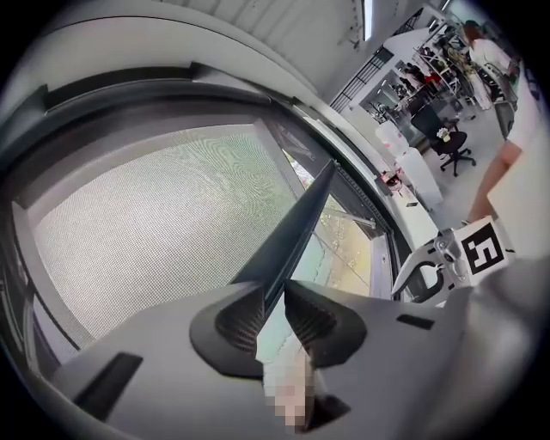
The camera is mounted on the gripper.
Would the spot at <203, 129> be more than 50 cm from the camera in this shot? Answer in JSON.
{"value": false}

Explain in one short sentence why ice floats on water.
Ice floats because it is less dense than liquid water.

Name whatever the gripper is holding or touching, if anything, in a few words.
Possibly a long, dark, narrow bar

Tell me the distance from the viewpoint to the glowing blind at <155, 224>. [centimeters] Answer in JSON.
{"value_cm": 20.9}

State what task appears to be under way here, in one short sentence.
Someone seems to be using hand-held grippers to work at a window covering.

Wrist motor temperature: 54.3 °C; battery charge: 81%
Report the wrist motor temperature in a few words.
54.3 °C

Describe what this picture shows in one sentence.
A fisheye view shows black ribbed gripper fingers in front of a pale, mesh-like panel in a dark frame, with a cluttered room and an office chair off to the right.

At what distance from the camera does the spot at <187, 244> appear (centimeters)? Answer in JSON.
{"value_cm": 25.0}

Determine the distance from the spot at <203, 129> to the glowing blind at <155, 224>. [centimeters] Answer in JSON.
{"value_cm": 31.3}

